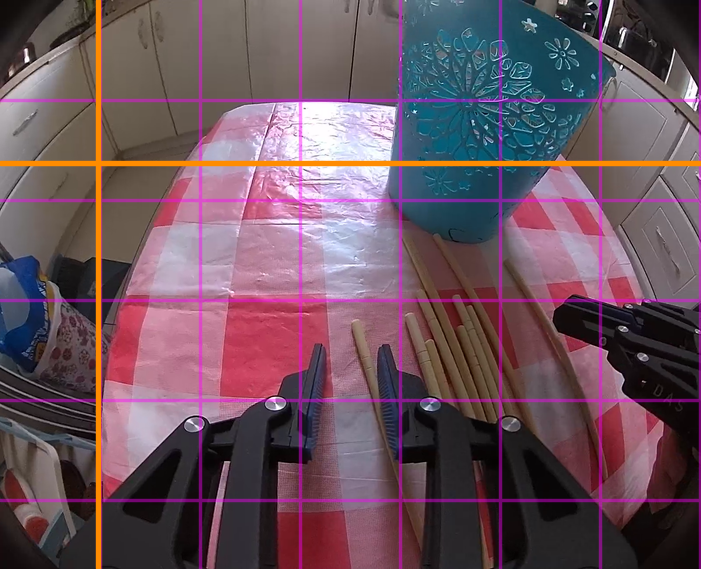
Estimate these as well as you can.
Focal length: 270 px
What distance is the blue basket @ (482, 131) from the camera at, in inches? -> Roughly 4.0 in.
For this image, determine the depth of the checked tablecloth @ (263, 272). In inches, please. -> It's about 5.9 in away.
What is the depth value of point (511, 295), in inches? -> 6.3 in from the camera.
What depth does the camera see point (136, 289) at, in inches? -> The depth is 5.3 in.
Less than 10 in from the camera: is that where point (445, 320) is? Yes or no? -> yes
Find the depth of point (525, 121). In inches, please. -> Roughly 3.4 in from the viewpoint.
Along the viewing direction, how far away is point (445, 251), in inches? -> Roughly 6.6 in.
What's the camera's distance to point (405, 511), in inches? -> Close to 3.6 in.
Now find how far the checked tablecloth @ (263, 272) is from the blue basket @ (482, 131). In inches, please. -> Around 5.5 in, point to point.
